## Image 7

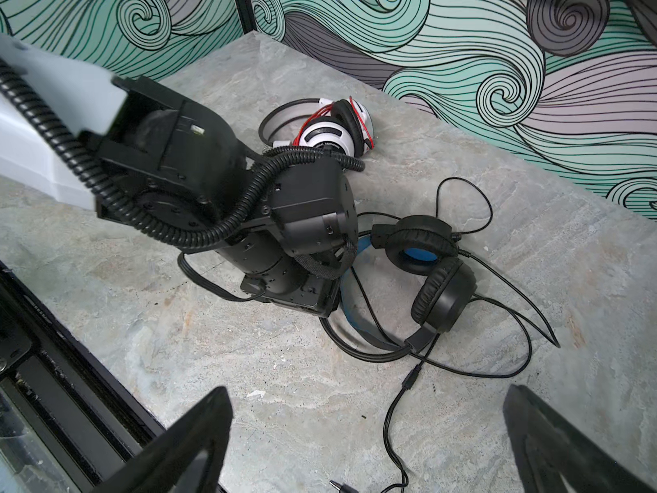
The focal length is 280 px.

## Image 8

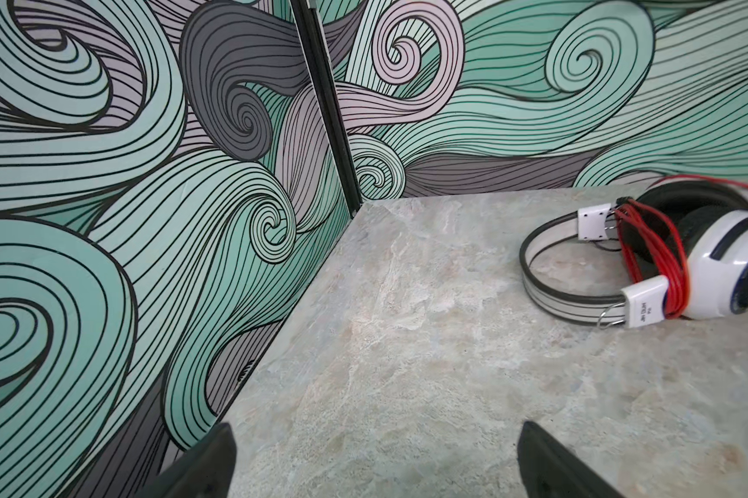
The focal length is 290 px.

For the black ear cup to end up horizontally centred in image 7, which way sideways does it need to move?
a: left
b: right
a
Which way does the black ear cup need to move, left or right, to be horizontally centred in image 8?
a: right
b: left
b
